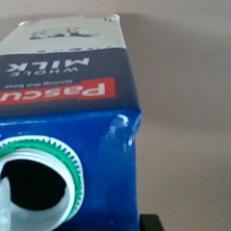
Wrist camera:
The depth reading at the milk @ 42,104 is 12.9 cm.
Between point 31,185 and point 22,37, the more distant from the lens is point 22,37.
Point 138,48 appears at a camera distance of 35.6 cm.
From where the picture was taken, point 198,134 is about 38.9 cm away.
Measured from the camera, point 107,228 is 13.3 cm away.
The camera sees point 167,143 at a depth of 39.0 cm.
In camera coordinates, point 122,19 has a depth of 34.7 cm.
